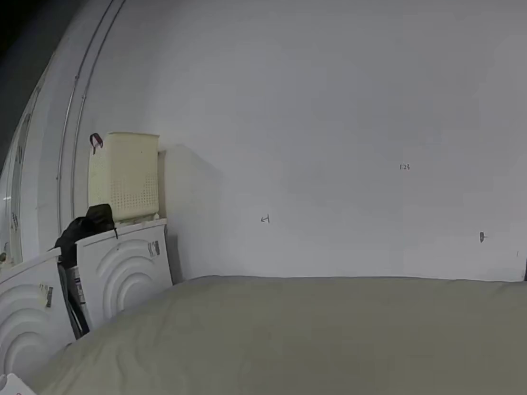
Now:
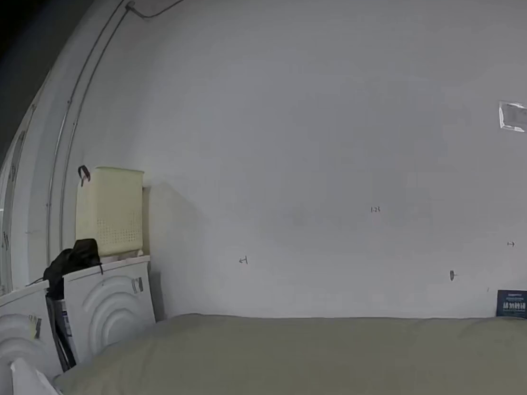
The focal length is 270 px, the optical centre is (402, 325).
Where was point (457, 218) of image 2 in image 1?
[487, 180]
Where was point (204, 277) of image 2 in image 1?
[223, 239]
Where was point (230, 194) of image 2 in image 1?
[251, 154]
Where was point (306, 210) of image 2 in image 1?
[331, 168]
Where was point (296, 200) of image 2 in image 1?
[321, 158]
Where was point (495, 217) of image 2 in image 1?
[526, 181]
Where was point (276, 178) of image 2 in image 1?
[299, 136]
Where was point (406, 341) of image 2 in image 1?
[437, 300]
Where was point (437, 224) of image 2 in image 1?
[467, 185]
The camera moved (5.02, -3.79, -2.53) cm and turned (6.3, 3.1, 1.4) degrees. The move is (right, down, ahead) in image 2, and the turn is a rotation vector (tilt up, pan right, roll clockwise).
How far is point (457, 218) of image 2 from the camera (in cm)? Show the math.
Match in image 1: (487, 180)
Lens distortion: too large to triangulate
Estimated depth ≈ 109.0 cm
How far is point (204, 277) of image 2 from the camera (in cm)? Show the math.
Match in image 1: (223, 239)
Lens distortion: too large to triangulate
Estimated depth ≈ 113.0 cm
